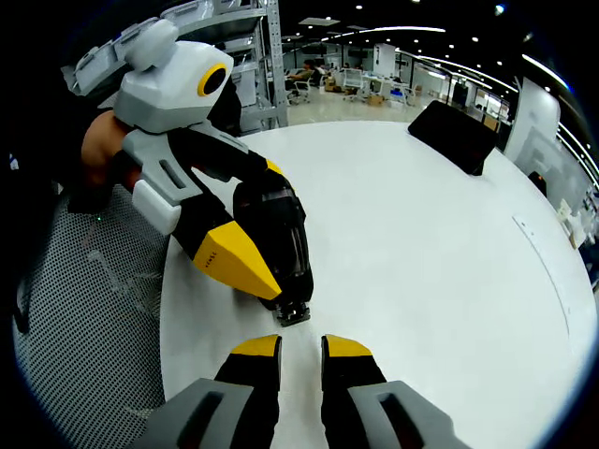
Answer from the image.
**Question:** Compute the depth of the case seen at column 275, row 235 in camera coordinates. I need it in m. Digits only.
**Answer:** 0.117

**Question:** Any idea how far the point at column 314, row 74 is from the point at column 252, row 281 (m)? Digits only.
**Answer:** 5.066

**Question:** Tell me the distance from the viewpoint to the point at column 153, row 123. I need it in m. Digits only.
**Answer:** 0.081

**Question:** the depth at the point at column 252, row 281 (m)? Digits only.
**Answer:** 0.099

**Question:** Which of the point at column 270, row 111 or the point at column 200, row 356 is the shorter distance from the camera?
**Answer:** point at column 200, row 356

